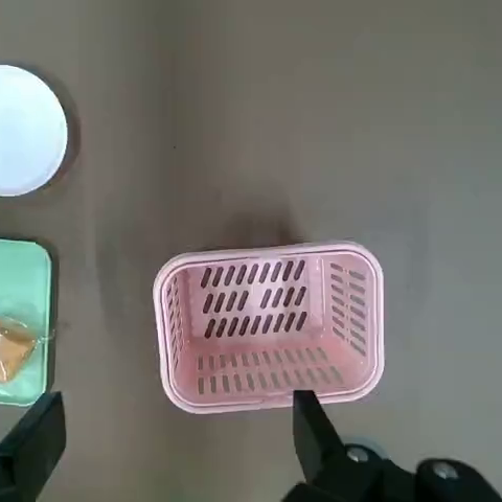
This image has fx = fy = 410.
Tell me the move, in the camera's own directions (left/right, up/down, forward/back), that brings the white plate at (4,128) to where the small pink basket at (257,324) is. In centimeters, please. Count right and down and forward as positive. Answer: 38.0, 29.9, 5.1
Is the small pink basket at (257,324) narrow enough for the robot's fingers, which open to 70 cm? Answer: yes
